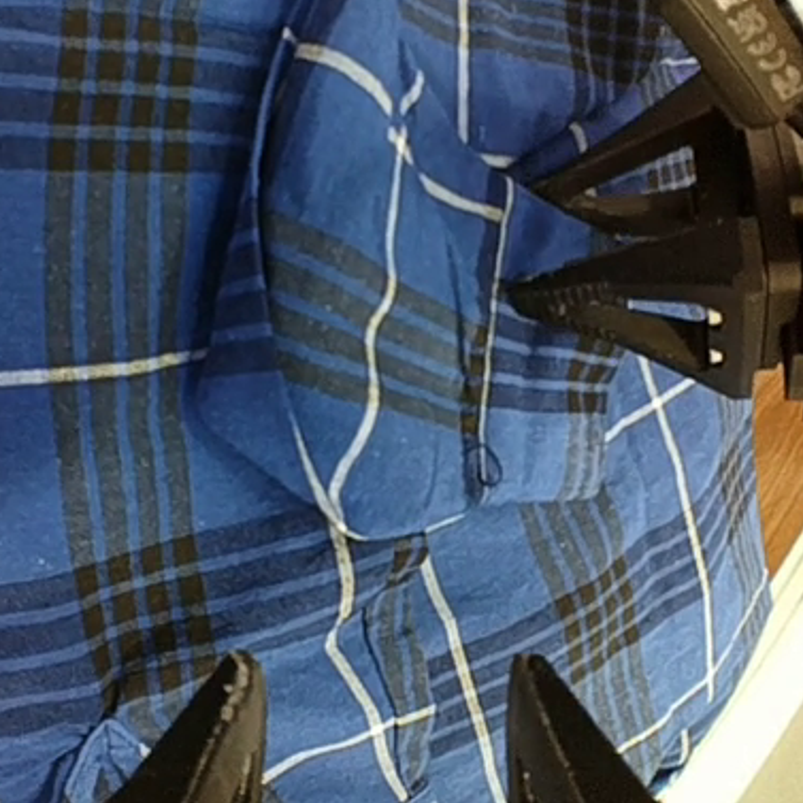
In the picture from the camera on the wrist, what's the up/down difference between the buttoned blue fabric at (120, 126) and the gripper's direction line?
A. up 6.4cm
B. down 6.4cm

A.

The buttoned blue fabric: how far in front of the fingers, along the direction the hand points?
A. 33.3cm
B. 9.0cm
C. 4.7cm
D. 17.3cm

B.

How far left or right should I steer the arm to line up with the buttoned blue fabric?
A. left 5.9cm
B. right 5.9cm

A.

